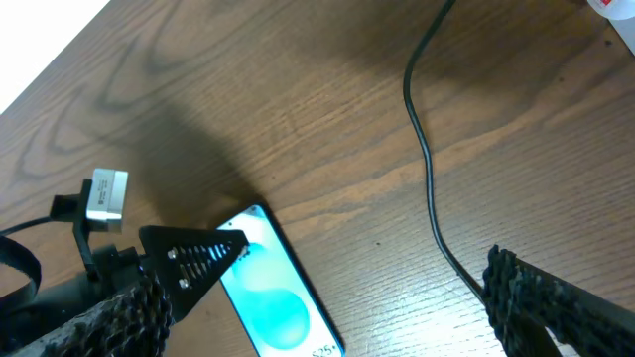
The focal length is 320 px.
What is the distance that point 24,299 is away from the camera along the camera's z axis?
0.202 m

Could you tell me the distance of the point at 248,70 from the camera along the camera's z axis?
0.312m

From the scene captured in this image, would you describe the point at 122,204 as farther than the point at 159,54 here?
No

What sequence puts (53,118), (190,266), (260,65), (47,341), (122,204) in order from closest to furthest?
(47,341) < (190,266) < (122,204) < (260,65) < (53,118)

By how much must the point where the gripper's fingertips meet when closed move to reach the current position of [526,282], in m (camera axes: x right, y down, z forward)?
(0.051, -0.010, -0.019)

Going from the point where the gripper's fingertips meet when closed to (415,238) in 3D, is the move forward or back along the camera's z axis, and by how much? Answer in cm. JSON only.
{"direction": "forward", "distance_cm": 16.1}

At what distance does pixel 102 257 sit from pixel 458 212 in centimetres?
25.4

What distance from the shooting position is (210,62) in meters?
0.329

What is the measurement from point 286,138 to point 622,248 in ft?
0.842

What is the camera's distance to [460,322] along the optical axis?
0.800ft

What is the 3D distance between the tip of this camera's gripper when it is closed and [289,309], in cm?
21.4

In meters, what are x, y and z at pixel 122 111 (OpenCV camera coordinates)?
(-0.227, -0.077, 0.378)

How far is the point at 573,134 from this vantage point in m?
0.216

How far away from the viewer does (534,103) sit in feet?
0.736

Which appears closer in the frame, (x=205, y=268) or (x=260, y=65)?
(x=205, y=268)

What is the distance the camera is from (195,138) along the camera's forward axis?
337 millimetres

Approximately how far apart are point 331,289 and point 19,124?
503mm

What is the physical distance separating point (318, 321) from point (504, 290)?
0.230 meters

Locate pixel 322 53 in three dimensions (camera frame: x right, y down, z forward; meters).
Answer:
(0.007, -0.109, 0.283)

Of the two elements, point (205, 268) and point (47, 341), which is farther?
point (205, 268)

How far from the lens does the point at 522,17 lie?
226 millimetres

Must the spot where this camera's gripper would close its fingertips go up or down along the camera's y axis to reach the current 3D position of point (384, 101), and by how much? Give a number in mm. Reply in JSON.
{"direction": "up", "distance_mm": 97}

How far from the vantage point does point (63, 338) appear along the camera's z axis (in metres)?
0.063

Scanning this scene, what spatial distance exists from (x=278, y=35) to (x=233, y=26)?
53mm

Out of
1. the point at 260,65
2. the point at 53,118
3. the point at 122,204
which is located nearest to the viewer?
the point at 122,204

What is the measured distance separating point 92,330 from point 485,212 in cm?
24.2

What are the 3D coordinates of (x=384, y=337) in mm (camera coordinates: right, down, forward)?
(58, 133, 265)
